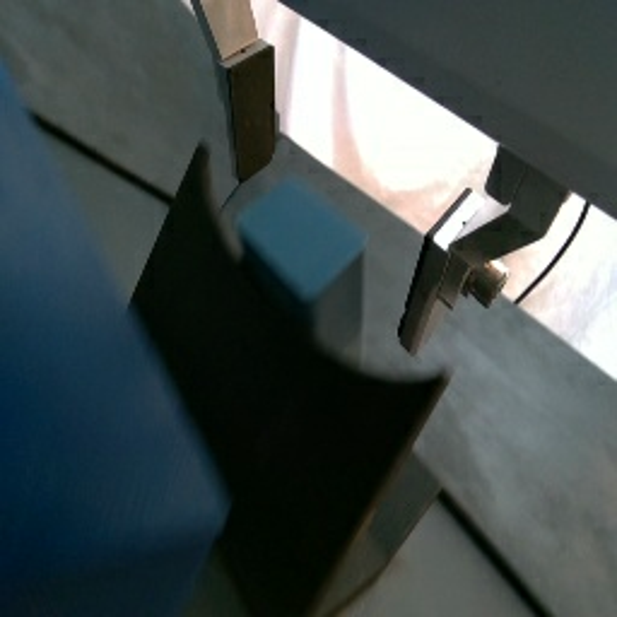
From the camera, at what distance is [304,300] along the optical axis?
0.363ft

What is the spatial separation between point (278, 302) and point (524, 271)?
488mm

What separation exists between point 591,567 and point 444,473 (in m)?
0.103

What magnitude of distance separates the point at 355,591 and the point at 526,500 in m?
0.215

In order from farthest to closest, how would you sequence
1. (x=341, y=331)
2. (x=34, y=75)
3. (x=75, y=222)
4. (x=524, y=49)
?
(x=34, y=75)
(x=341, y=331)
(x=75, y=222)
(x=524, y=49)

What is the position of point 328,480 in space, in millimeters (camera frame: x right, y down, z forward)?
(8, 35, 103)

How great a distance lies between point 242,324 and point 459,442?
25.2 cm

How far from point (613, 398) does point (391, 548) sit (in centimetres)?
29.7

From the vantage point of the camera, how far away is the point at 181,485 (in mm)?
48

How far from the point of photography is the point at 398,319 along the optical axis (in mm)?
389

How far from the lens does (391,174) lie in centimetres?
61.5

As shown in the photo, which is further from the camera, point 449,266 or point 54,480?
point 449,266

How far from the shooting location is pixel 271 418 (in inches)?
4.55

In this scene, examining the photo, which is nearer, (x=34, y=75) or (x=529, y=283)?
(x=34, y=75)

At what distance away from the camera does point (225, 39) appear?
0.407 feet

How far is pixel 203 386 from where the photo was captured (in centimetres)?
13.3

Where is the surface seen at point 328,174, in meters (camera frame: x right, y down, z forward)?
(0.041, -0.150, 0.552)

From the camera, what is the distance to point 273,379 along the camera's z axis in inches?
4.61

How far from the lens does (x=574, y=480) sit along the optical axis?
29.4cm

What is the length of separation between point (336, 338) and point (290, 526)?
47 millimetres

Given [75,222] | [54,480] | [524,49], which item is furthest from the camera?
[75,222]

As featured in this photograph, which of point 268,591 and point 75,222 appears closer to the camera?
point 75,222

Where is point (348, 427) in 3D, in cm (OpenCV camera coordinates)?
(1.3, 2.4, 10.2)
